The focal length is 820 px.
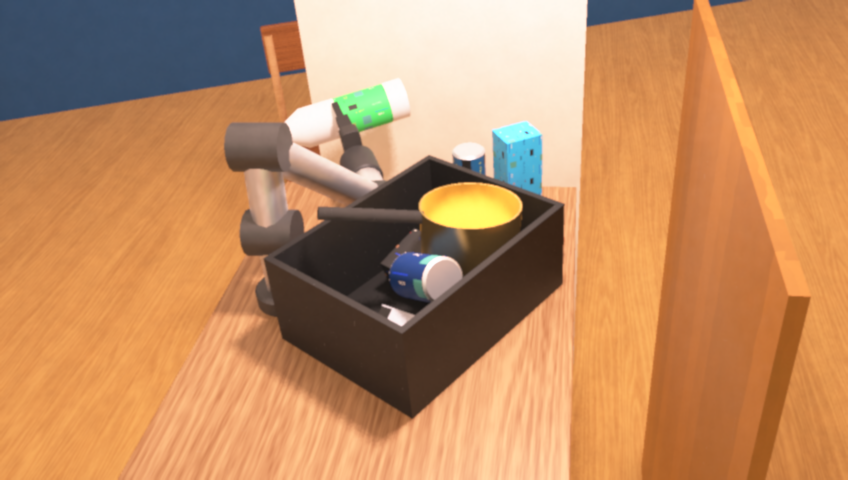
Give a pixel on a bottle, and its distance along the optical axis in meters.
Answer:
(357, 109), 1.767 meters

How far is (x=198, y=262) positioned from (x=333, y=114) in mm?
1570

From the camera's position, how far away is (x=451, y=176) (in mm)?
1497

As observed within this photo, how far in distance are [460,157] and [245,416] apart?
2.171 ft

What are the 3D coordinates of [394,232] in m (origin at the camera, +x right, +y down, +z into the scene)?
(-0.055, -0.014, 1.509)

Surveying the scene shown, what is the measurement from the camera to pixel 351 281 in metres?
1.46

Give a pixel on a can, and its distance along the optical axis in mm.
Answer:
(423, 275), 1235 mm

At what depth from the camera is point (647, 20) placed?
481.9 centimetres

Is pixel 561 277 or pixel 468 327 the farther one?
pixel 561 277

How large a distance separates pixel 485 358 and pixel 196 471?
0.47 m

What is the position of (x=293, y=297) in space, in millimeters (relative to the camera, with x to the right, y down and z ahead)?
(-206, 91, 1288)

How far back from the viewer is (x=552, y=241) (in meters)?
1.37

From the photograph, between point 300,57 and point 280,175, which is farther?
point 300,57

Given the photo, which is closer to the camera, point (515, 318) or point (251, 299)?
point (515, 318)

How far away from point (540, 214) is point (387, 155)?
75.8cm

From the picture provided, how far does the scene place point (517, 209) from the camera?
4.487ft

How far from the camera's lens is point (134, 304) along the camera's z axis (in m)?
2.95

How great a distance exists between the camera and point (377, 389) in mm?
1247

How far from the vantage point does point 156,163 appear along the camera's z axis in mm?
3822
